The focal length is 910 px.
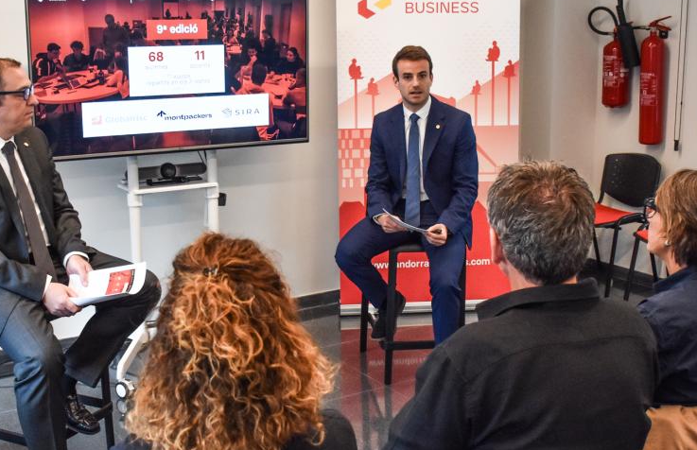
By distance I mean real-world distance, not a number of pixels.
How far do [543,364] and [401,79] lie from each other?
2.69m

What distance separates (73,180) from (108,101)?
1.79 ft

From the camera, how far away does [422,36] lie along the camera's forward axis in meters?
4.84

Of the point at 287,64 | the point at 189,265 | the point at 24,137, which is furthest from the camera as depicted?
the point at 287,64

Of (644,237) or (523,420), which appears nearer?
(523,420)

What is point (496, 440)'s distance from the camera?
5.59ft

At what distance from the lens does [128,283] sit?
10.7 feet

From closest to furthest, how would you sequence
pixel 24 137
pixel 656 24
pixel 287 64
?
pixel 24 137, pixel 287 64, pixel 656 24

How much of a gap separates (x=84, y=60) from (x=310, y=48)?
56.3 inches

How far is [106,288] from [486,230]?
243cm

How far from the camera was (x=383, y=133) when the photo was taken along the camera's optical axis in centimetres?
430

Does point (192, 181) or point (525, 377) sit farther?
point (192, 181)

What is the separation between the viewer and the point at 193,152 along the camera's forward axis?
4.62 m

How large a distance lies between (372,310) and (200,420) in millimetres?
3555

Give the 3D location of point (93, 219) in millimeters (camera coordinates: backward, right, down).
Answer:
(-4454, -1252, -26)

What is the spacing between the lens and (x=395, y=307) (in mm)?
4228

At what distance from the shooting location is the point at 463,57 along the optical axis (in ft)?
16.1

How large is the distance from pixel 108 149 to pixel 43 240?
81 cm

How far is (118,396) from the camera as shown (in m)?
3.75

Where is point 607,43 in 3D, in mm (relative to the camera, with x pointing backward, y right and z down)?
(-5498, 1554, -1087)

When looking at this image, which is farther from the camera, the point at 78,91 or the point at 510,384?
the point at 78,91

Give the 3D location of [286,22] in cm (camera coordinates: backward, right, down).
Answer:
(-436, -30, -97)

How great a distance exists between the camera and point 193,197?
15.6ft
